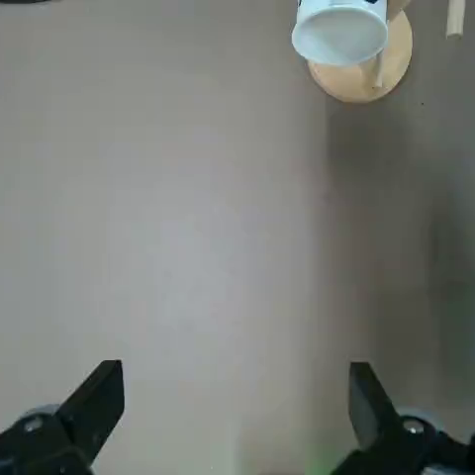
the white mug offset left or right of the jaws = right: 7.8cm
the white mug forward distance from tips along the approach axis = 23.3cm
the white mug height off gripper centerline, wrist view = up: 22.1cm
